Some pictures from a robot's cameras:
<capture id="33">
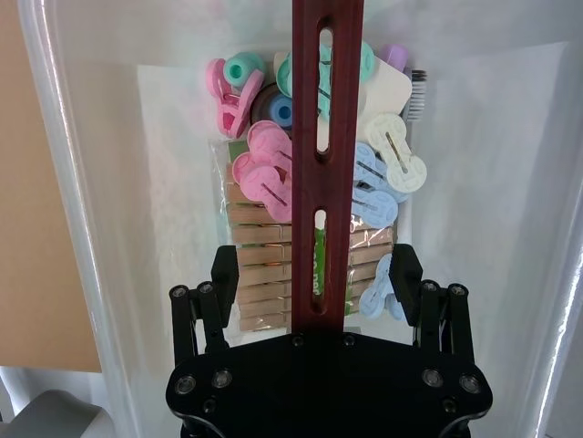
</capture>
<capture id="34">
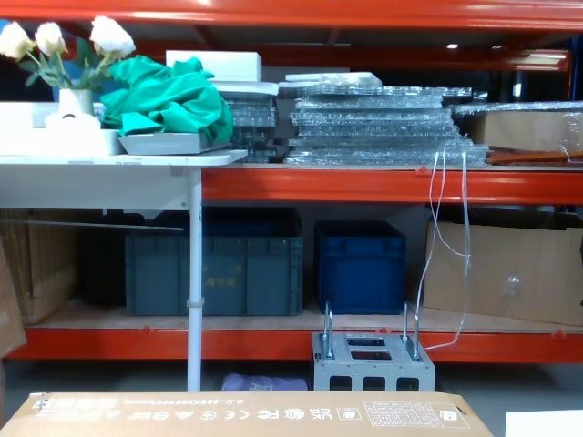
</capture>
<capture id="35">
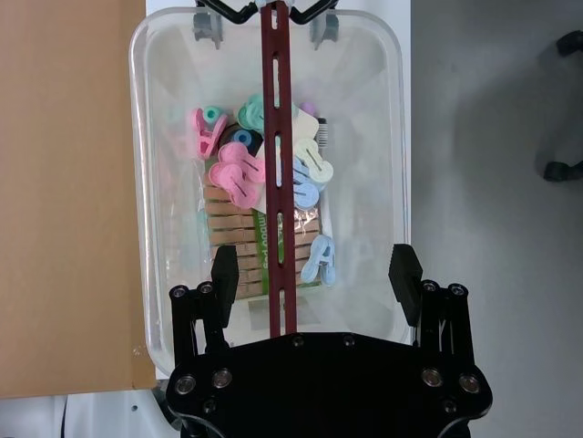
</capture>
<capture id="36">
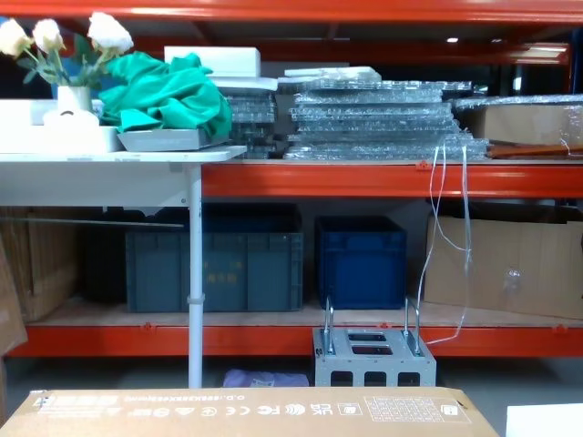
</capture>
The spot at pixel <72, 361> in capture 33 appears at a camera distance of 16 inches.
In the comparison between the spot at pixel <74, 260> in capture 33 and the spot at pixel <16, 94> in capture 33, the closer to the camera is the spot at pixel <16, 94> in capture 33.
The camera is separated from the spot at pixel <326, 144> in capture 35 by 16 inches.
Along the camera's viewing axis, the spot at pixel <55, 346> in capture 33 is 16 inches out.
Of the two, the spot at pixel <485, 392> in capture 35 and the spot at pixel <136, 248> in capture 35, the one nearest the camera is the spot at pixel <485, 392> in capture 35.
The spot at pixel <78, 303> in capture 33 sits 15 inches from the camera.
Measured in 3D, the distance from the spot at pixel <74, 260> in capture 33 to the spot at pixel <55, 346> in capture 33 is 5 inches.
